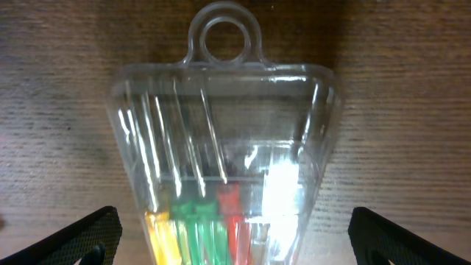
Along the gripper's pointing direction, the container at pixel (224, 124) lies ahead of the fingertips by 1.7 cm.
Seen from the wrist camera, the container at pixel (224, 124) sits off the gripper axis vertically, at 3.4 cm up.
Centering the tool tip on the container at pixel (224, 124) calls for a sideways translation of 0.3 cm to the left.
